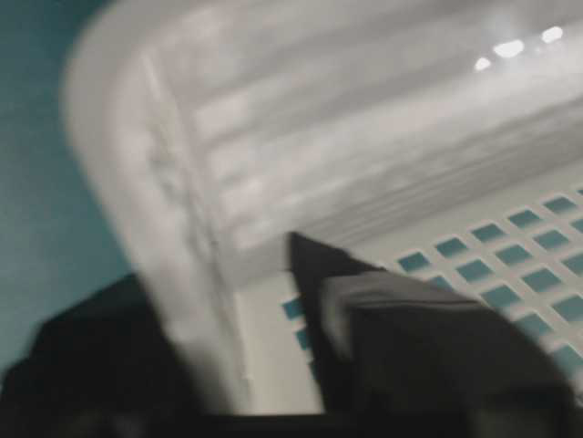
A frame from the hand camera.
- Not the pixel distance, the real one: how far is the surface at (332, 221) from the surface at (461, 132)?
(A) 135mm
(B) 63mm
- B
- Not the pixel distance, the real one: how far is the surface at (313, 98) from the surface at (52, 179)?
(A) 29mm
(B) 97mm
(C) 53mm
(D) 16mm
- B
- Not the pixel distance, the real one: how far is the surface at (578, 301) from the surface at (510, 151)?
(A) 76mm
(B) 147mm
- A
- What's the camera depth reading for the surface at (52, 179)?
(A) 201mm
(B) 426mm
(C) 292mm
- A
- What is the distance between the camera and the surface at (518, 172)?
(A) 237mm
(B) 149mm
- A
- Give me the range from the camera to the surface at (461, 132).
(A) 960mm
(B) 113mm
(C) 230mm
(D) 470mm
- C
